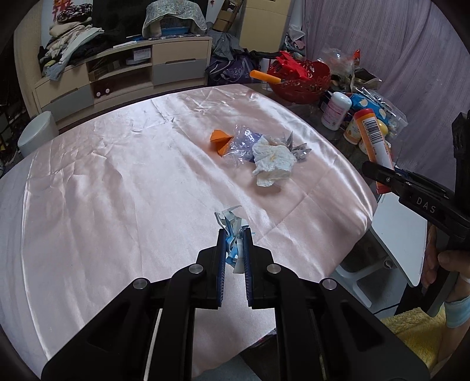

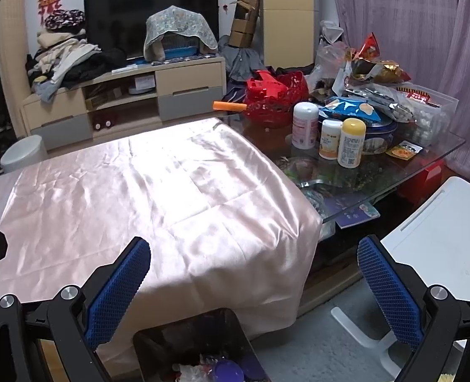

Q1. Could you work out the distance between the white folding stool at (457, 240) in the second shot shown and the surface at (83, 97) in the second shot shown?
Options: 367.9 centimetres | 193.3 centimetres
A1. 193.3 centimetres

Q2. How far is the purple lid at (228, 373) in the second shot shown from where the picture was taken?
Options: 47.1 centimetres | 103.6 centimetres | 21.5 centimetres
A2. 47.1 centimetres

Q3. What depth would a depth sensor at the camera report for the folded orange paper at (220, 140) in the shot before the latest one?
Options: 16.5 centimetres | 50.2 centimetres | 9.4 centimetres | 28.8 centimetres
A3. 28.8 centimetres

